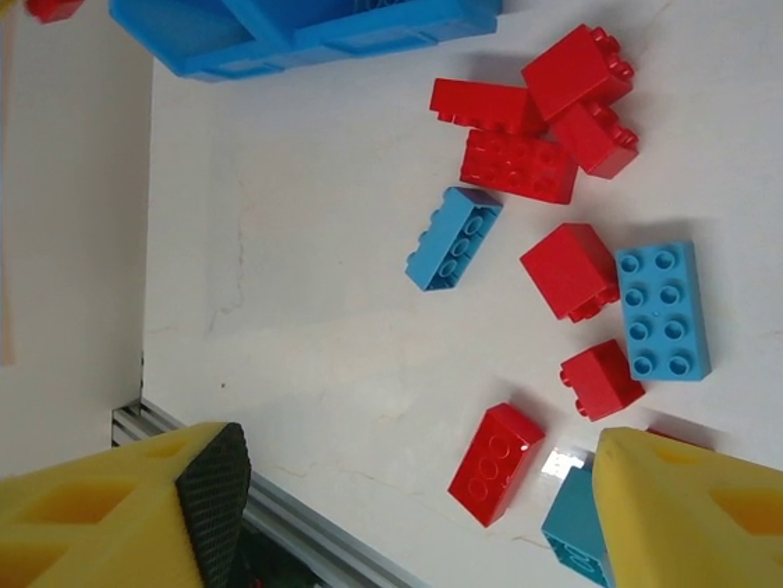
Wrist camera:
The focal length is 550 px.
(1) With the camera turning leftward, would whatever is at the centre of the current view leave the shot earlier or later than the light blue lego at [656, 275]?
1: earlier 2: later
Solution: 2
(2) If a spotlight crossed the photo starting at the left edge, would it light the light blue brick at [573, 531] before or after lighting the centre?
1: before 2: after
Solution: 2
